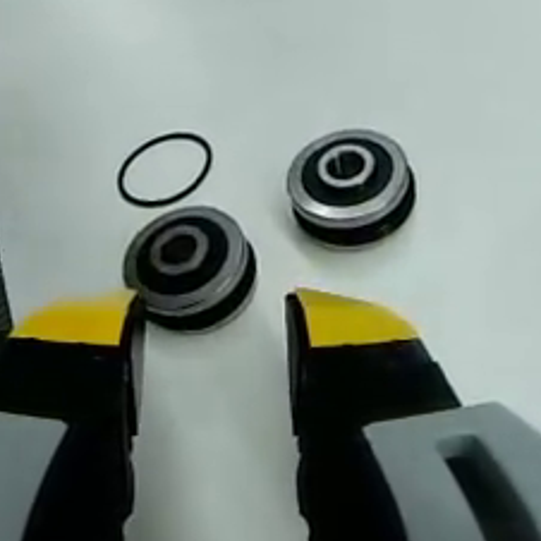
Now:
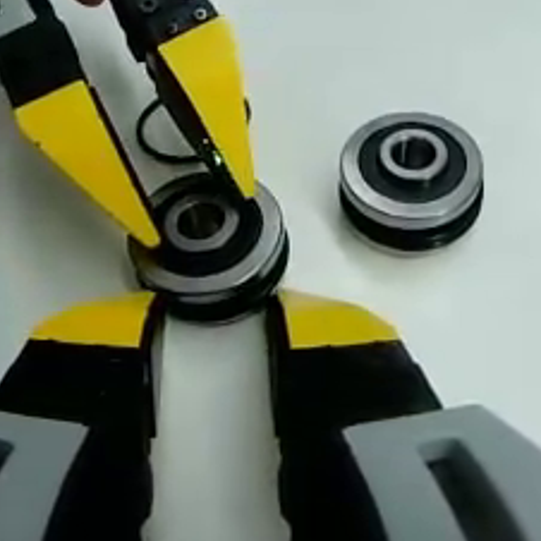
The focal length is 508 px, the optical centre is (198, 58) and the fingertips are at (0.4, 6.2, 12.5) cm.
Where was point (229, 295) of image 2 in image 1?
[207, 306]
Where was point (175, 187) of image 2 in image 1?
[156, 226]
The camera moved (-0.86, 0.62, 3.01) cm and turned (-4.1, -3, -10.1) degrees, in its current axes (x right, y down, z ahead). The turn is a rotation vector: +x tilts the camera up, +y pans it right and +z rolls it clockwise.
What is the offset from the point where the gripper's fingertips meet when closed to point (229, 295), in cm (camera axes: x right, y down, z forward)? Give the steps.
Same point in image 1: (207, 306)
Lens distortion: too large to triangulate
Depth ≈ 11.4 cm
Right of the camera ≈ 0.8 cm
Down from the camera ≈ 5.8 cm
From the fingertips = (right, down, depth) − fingertips = (0.8, 5.8, 11.4) − (0.4, 6.2, 12.5) = (0.4, -0.4, -1.1) cm
Between the fingers? yes
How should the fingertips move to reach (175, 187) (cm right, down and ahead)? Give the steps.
Same point in image 1: (156, 226)
Lens distortion: too large to triangulate
Depth ≈ 14.1 cm
Right of the camera = (x − centre x) × depth / focal length = (175 − 198) × 14.1 / 508 = -0.6 cm
Down from the camera = (y − centre y) × depth / focal length = (187 − 58) × 14.1 / 508 = 3.6 cm
From the fingertips = (right, down, depth) − fingertips = (-0.6, 3.6, 14.1) − (0.4, 6.2, 12.5) = (-1.0, -2.6, 1.6) cm
Between the fingers? no
